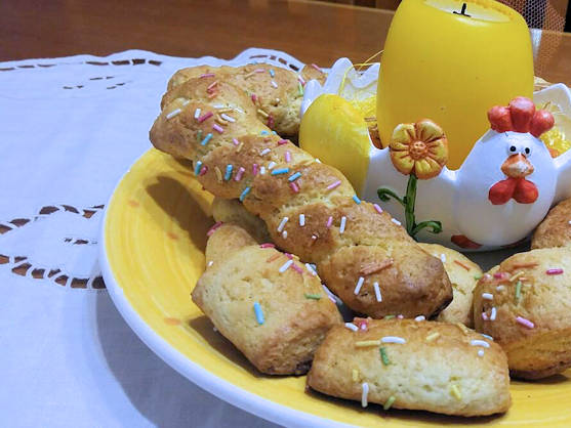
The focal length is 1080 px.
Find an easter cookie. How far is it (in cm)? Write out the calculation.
Location: (412, 367)
Opposite edges: (314, 358), (508, 377)
Apparent size = √((508 - 314)² + (377 - 358)²) = 195 px
Actual size ≈ 6.8 cm
Distance = focal length × actual size / apparent size = 1080 × 6.8 / 195 = 37.7 cm
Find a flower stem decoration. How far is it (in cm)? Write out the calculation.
Location: (416, 165)
Opposite edges: (411, 236), (422, 119)
Apparent size = √((422 - 411)² + (236 - 119)²) = 118 px
Actual size ≈ 4.9 cm
Distance = focal length × actual size / apparent size = 1080 × 4.9 / 118 = 44.8 cm
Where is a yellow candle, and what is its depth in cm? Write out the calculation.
Location: (452, 66)
Opposite edges: (382, 141), (505, 6)
Apparent size = √((505 - 382)² + (141 - 6)²) = 183 px
Actual size ≈ 8.1 cm
Distance = focal length × actual size / apparent size = 1080 × 8.1 / 183 = 47.8 cm
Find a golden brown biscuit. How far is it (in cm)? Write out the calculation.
Location: (300, 203)
Opposite edges: (165, 96), (438, 311)
Apparent size = √((438 - 165)² + (311 - 96)²) = 347 px
Actual size ≈ 14.0 cm
Distance = focal length × actual size / apparent size = 1080 × 14.0 / 347 = 43.6 cm
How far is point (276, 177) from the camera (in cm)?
43.8
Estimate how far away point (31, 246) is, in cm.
48.3
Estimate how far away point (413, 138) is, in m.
0.446
